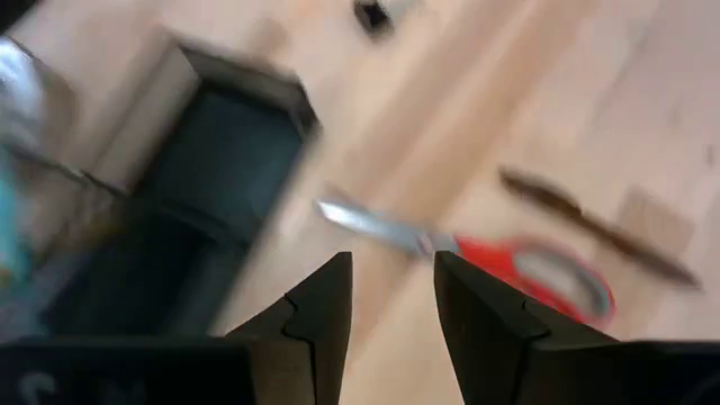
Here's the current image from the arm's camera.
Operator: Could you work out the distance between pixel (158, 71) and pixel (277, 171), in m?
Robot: Around 0.102 m.
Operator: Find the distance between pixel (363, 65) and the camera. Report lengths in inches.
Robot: Around 11.1 in.
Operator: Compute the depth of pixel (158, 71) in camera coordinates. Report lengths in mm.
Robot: Around 240 mm.
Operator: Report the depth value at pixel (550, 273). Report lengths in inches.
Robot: Around 9.2 in.
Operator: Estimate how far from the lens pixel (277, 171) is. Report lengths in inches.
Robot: Around 10.1 in.
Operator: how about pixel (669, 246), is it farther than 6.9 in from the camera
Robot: Yes.
